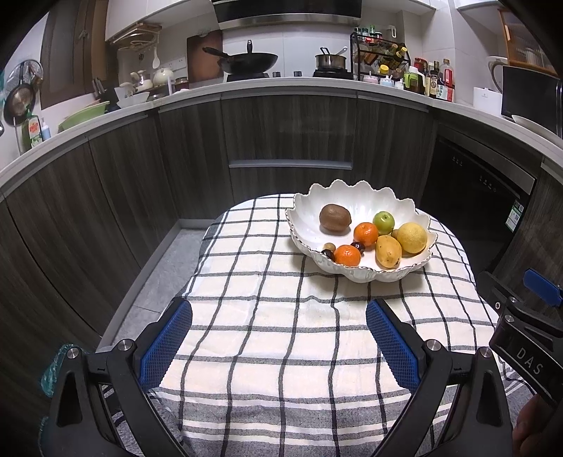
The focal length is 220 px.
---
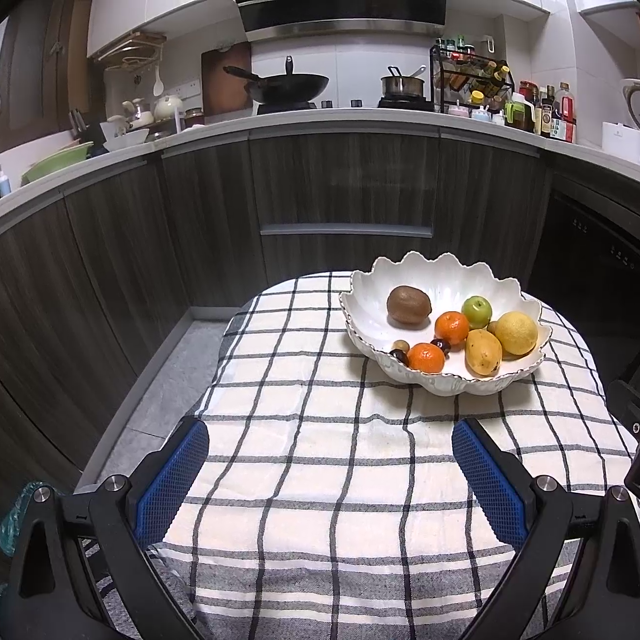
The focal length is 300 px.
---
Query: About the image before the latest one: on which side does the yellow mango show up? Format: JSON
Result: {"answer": "right"}
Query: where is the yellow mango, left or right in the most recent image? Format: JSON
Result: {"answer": "right"}
